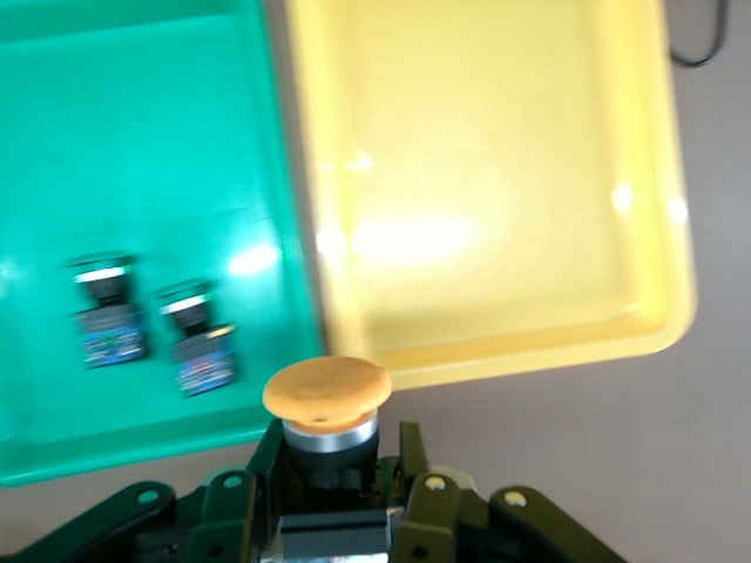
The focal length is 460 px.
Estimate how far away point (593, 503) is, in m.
0.359
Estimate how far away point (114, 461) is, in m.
0.317
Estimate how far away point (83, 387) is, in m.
0.337
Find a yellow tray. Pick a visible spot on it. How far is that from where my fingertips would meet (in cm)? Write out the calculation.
Where the fingertips would meet: at (348, 448), depth ≈ 16.4 cm
Yellow tray: at (491, 140), depth ≈ 35.2 cm
Forward = object depth − fingertip depth = 35.2 − 16.4 = 18.8 cm
Right of the fingertips ≈ 9.8 cm
Down from the fingertips ≈ -17.1 cm
Straight-line distance = √(forward² + right² + down²) = √(18.8² + 9.8² + (-17.1)²) = 27.2 cm
